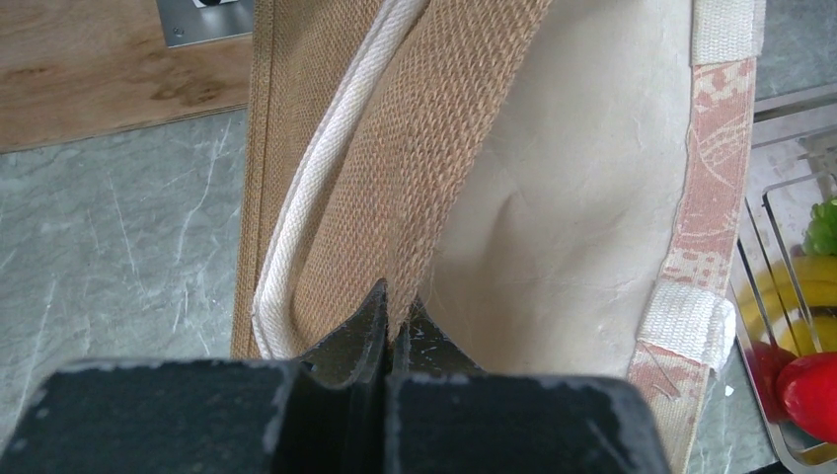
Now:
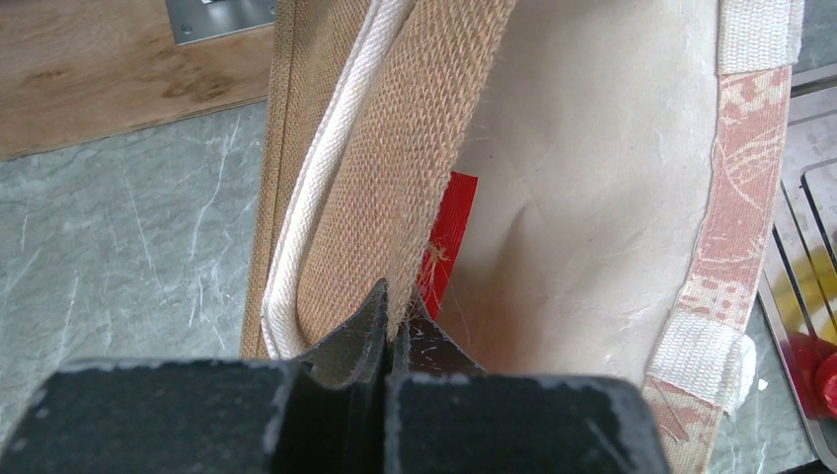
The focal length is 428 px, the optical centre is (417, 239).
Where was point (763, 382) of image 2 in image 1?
[729, 388]
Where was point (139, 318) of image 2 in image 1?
[120, 323]
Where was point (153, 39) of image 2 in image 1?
[143, 40]
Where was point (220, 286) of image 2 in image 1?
[206, 292]
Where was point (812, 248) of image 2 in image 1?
[773, 262]
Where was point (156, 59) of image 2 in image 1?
[146, 61]
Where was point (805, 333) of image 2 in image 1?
[767, 342]
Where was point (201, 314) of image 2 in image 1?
[186, 320]
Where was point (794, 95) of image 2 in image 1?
[757, 120]
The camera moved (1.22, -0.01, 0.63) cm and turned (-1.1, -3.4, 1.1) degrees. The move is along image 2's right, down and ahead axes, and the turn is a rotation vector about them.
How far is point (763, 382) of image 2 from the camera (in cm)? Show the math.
Same point in image 1: (729, 388)
Lens distortion: small
Without the rotation = (729, 388) rotated by (1.1, 3.4, -1.1) degrees = (770, 379)
Parallax in x = 770 - 763 = 7 px, too small to triangulate
Estimated depth: about 37.2 cm
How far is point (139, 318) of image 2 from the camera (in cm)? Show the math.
Same point in image 1: (120, 323)
Lens distortion: small
Without the rotation = (120, 323) rotated by (1.1, 3.4, -1.1) degrees = (159, 317)
Parallax in x = 159 - 139 = 20 px
Pixels from centre = 159 - 417 = -258 px
Depth = (focal length * move right - pixels from centre * move ahead) / parallax = (428 * 1.22 - (-258) * 0.63) / 20 = (522.16 - (-162.54)) / 20 = 684.7 / 20 = 34.2 cm
